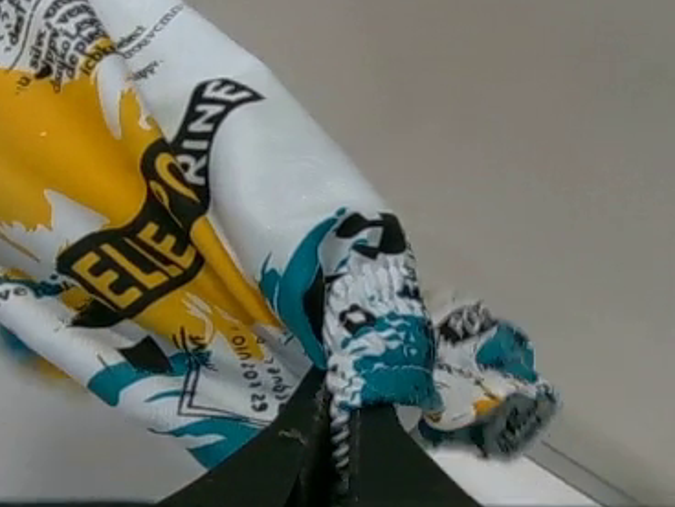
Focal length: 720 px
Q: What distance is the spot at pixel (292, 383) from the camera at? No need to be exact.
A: 15 cm
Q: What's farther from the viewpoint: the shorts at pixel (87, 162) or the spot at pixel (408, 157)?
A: The spot at pixel (408, 157)
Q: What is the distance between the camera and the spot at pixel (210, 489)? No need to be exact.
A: 8 cm
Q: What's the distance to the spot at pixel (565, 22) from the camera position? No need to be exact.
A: 41 cm
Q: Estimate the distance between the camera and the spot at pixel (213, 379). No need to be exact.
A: 15 cm
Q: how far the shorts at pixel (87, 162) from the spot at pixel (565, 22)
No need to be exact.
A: 33 cm
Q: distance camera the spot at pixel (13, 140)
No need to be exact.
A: 16 cm
